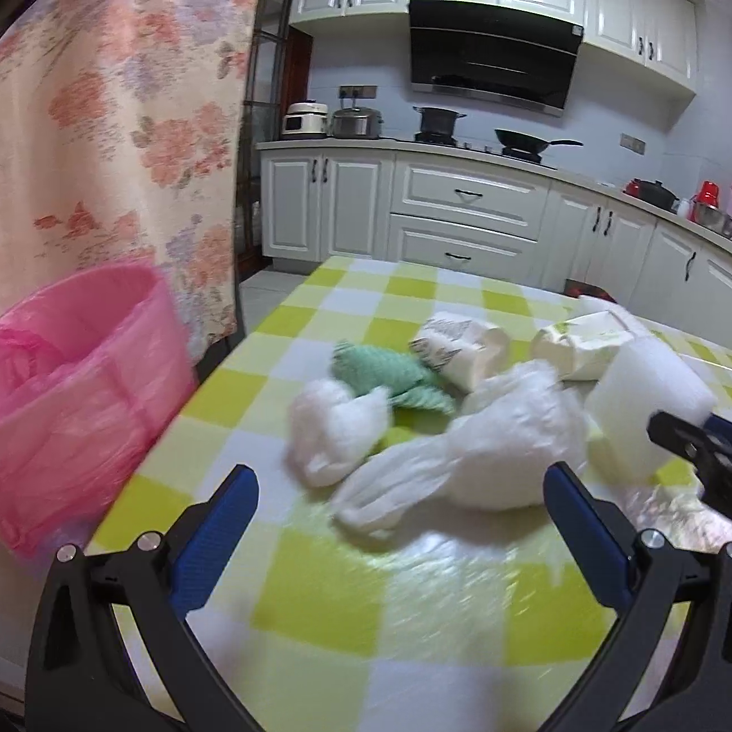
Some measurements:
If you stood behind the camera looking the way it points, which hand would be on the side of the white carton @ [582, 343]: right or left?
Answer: Right
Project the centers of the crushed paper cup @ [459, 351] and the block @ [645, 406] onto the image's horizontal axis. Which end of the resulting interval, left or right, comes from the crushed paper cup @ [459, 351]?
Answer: Left
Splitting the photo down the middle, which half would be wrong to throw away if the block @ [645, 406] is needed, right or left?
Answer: Right
